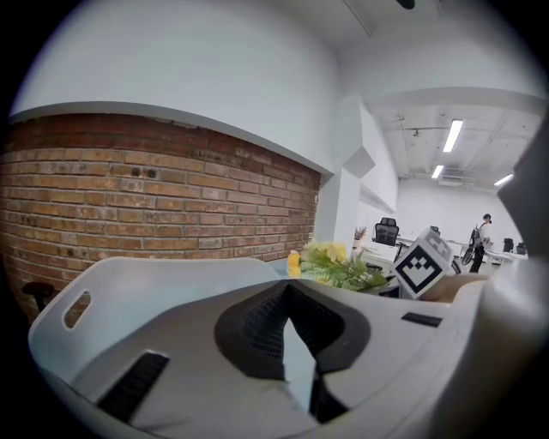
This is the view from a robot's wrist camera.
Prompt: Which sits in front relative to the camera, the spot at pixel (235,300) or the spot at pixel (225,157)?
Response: the spot at pixel (235,300)

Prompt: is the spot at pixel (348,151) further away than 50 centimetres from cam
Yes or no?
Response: yes

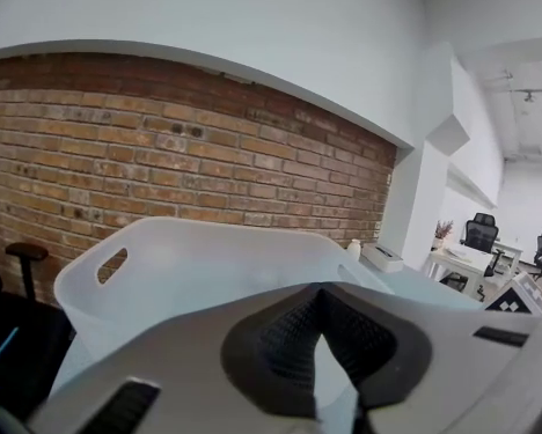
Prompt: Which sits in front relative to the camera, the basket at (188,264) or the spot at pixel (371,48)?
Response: the basket at (188,264)

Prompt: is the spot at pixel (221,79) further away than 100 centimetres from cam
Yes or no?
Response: no

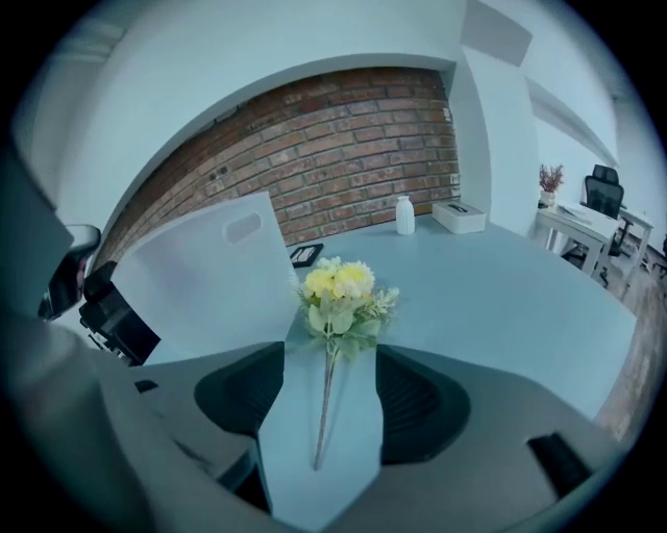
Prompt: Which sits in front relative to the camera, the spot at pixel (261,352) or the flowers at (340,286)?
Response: the spot at pixel (261,352)

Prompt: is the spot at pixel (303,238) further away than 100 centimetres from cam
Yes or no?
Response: no

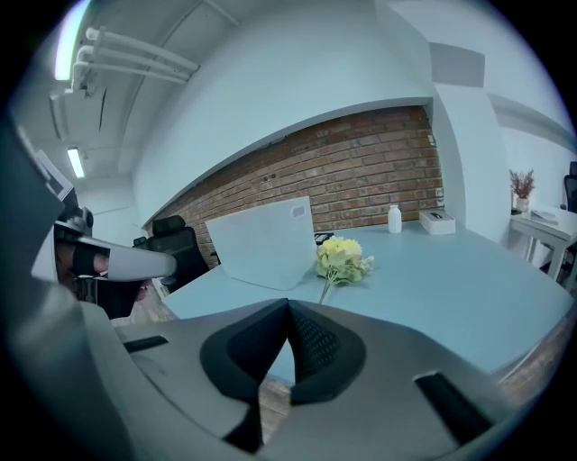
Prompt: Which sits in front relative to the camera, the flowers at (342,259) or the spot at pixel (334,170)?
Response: the flowers at (342,259)

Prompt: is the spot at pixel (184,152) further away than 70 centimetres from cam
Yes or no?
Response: yes

